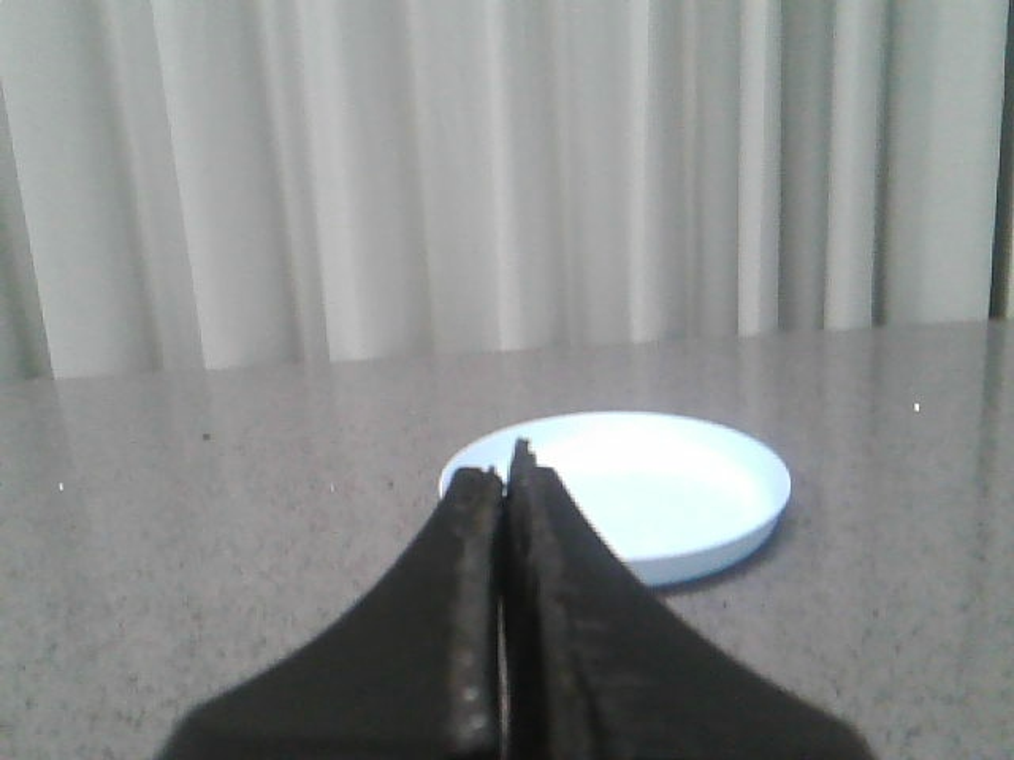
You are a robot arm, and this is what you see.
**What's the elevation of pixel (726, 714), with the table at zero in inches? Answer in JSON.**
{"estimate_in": 5.7}

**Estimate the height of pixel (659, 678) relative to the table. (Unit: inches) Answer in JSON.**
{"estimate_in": 5.7}

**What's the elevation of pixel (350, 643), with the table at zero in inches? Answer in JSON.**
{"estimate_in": 5.8}

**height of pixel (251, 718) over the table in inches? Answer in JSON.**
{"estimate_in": 5.9}

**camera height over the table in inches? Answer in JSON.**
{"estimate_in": 7.4}

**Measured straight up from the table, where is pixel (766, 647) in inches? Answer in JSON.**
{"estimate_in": 0.0}

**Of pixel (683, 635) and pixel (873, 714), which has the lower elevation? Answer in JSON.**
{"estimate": "pixel (873, 714)"}

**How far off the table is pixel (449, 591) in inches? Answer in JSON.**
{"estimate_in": 5.7}

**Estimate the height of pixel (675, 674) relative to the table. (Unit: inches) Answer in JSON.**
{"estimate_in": 5.7}

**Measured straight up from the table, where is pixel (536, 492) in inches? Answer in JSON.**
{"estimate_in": 5.6}

